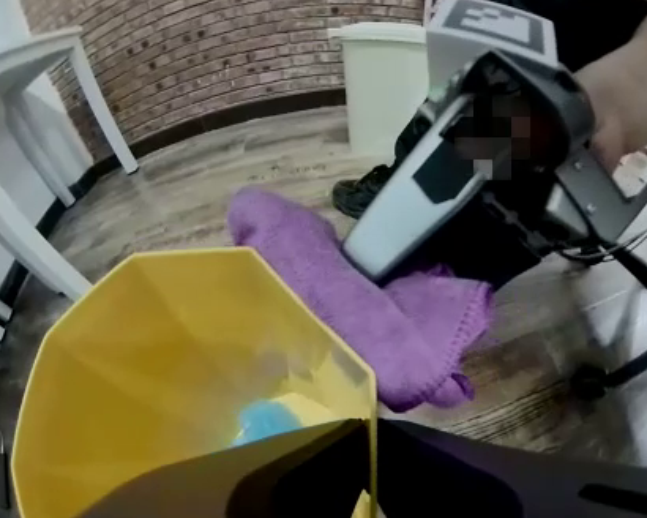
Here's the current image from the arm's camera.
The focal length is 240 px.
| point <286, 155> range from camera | 883 mm |
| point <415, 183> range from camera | 95 mm |
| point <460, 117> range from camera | 91 mm |
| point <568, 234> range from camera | 86 mm |
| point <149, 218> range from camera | 751 mm |
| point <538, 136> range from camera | 81 mm |
